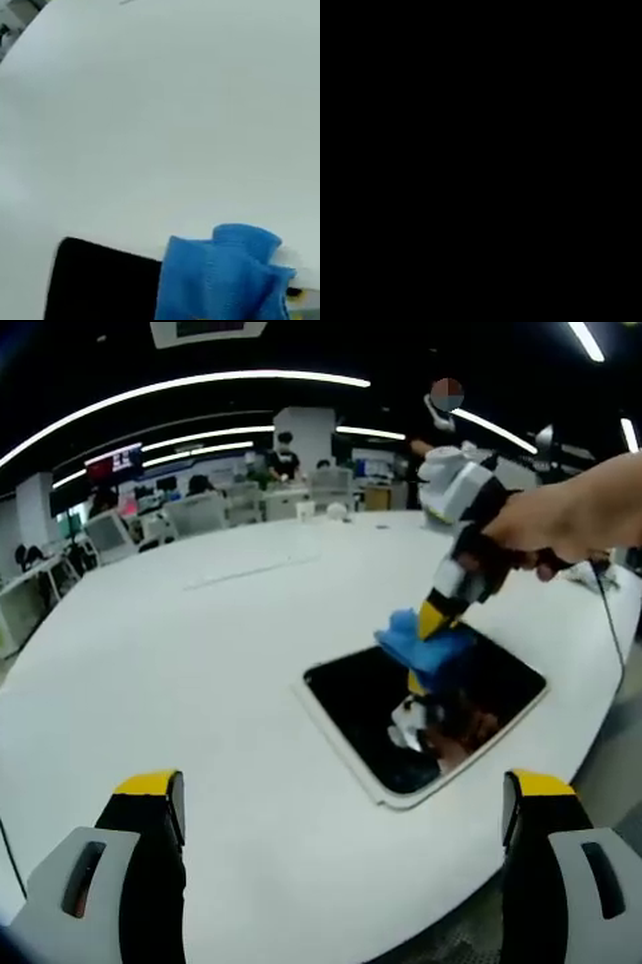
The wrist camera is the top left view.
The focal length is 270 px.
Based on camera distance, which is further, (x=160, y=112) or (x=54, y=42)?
(x=54, y=42)

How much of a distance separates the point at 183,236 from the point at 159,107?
10.6 cm

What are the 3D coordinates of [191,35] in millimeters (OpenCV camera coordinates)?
(25, -124, 243)

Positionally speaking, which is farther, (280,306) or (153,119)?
(153,119)

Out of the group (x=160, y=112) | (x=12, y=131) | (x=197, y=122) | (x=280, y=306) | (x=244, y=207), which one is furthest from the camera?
(x=12, y=131)

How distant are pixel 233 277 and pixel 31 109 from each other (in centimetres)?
33.7

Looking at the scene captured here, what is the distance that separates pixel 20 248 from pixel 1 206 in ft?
0.256

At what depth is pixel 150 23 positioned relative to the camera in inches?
11.48

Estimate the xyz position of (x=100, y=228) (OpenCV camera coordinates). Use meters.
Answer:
(-0.045, 0.048, 0.187)

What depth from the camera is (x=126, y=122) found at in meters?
0.222

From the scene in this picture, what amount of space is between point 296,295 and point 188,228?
2.92 inches

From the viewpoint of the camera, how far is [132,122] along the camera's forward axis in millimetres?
219

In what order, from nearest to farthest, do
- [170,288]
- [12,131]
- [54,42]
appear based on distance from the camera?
1. [170,288]
2. [12,131]
3. [54,42]

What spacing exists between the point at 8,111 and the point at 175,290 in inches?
15.94

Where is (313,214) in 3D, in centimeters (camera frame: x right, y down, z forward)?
(8.2, 2.8, 12.4)

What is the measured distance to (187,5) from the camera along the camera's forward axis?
0.919 ft

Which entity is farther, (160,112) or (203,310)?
(160,112)

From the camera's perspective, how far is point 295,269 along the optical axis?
116mm

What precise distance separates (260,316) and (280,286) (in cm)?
1.7

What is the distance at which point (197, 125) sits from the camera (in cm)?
18.7

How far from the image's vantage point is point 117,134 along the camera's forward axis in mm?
220

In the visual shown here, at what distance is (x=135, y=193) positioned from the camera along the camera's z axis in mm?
185

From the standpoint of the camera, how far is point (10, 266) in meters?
0.225
